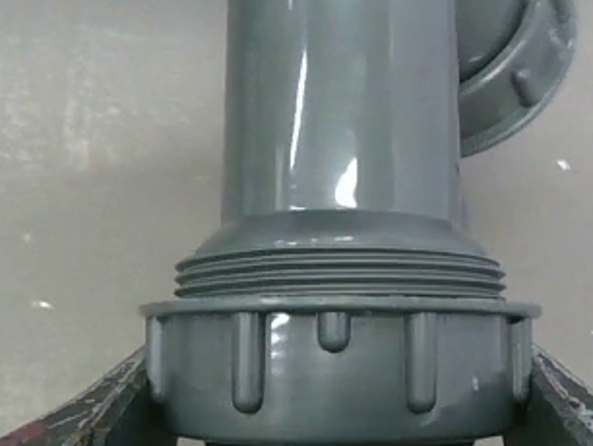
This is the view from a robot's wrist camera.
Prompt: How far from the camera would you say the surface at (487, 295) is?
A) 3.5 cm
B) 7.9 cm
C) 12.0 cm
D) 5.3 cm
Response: C

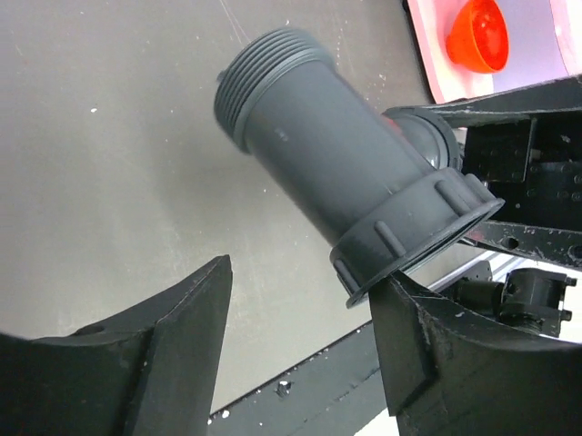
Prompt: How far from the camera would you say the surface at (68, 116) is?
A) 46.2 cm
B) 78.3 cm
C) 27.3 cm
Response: C

